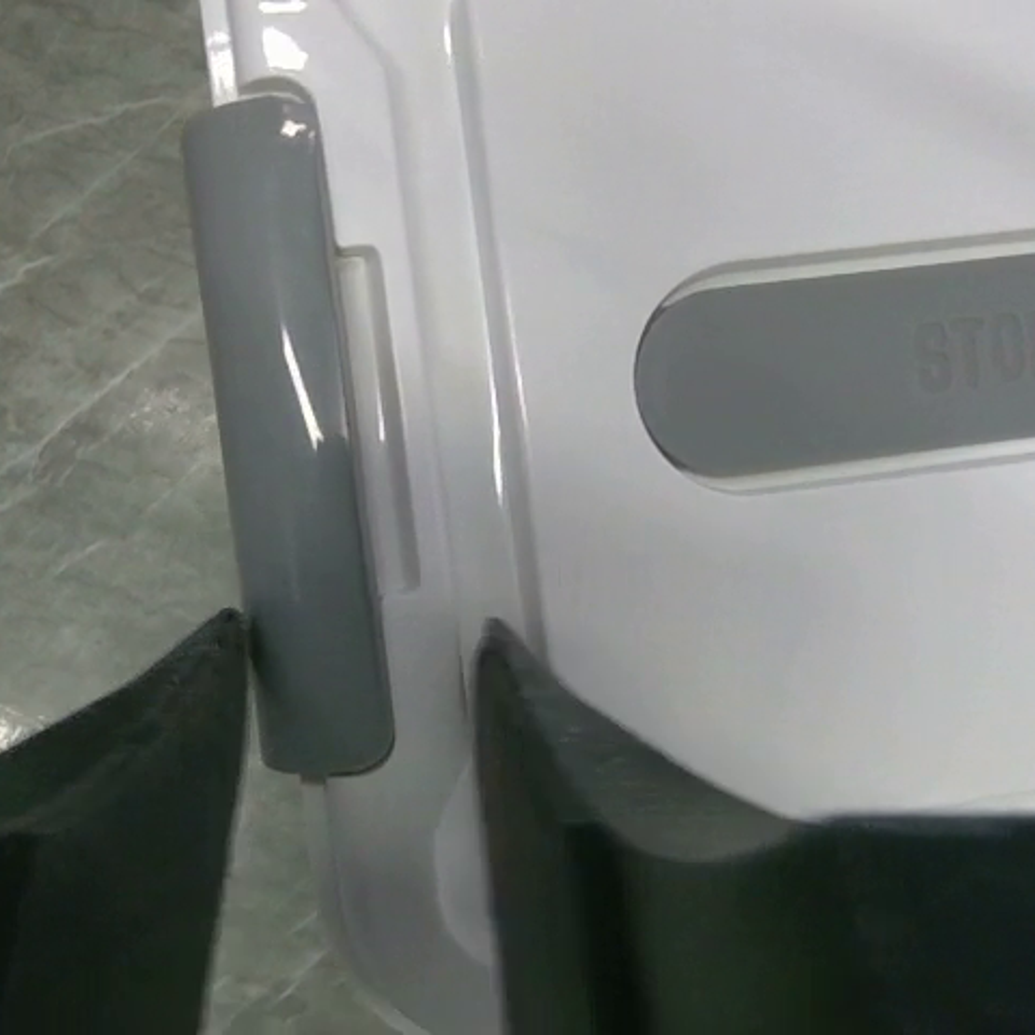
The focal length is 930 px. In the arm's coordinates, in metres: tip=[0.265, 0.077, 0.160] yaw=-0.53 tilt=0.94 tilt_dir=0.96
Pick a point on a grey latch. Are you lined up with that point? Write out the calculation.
Grey latch: pixel (253, 139)
Spot straight below the gripper: (362, 632)
Offset right in the picture ~ -0.017 m
Offset up in the picture ~ 0.073 m
Picture right, in the arm's axes = (cos(yaw), sin(yaw)) = (cos(-0.53), sin(-0.53)) = (0.863, -0.506)
Picture up, in the arm's axes = (-sin(yaw), cos(yaw)) = (0.506, 0.863)
Move = offset right * picture right + offset up * picture up = -0.017 * (0.863, -0.506) + 0.073 * (0.506, 0.863) = (0.022, 0.072) m
Goal = tip + move = (0.265, 0.077) + (0.022, 0.072) = (0.287, 0.149) m
Length of the move = sqrt(0.022**2 + 0.072**2) = 0.075 m
Lined up (within 0.02 m)? 0.075 >= 0.02, so no
